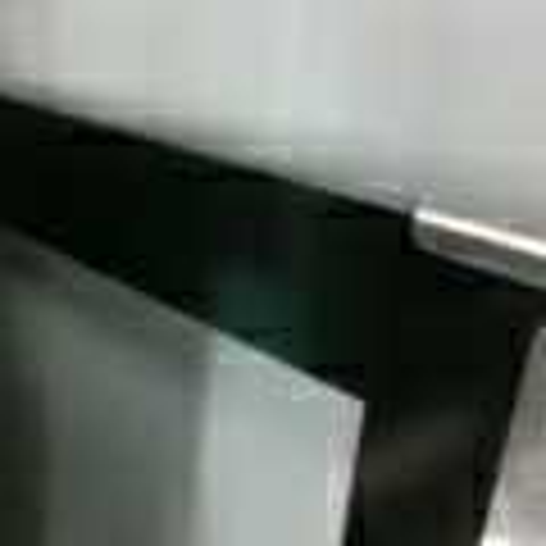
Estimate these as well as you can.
estimated depth of point <43, 197> ... 0.12 metres
point <507, 466> depth ... 0.07 metres
distance from camera to point <502, 352> ... 0.07 metres
point <170, 211> camera distance ... 0.10 metres
depth at point <61, 47> ... 0.17 metres
measured distance point <507, 466> to point <170, 211> ... 0.06 metres
real distance point <384, 279> to point <61, 47> ... 0.12 metres
point <384, 279> camera range ... 0.08 metres
